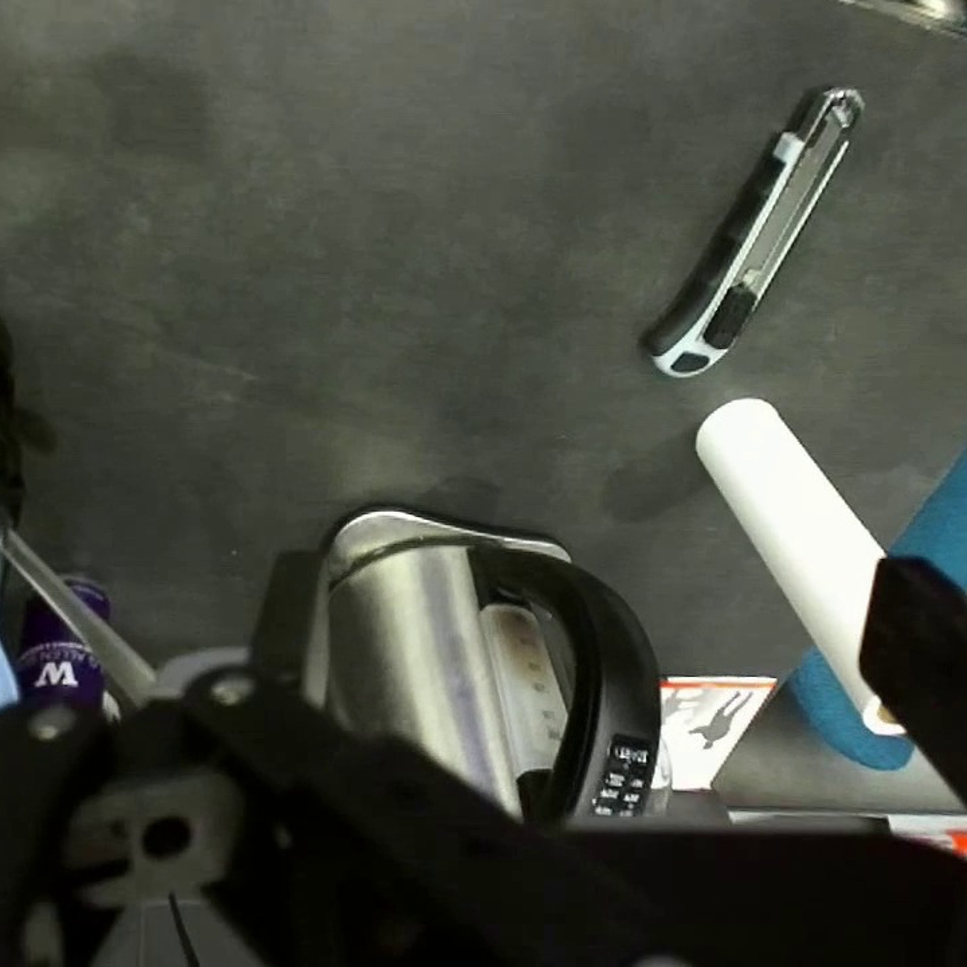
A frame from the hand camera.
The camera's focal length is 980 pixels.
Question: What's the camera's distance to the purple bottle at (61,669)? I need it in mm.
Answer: Somewhere near 549 mm.

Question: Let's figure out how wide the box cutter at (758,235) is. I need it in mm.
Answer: Around 38 mm across.

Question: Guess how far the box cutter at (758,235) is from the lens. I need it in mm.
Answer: It's about 504 mm away.

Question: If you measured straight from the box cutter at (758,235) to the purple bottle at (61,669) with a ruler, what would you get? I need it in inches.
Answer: It comes to 17.3 in.

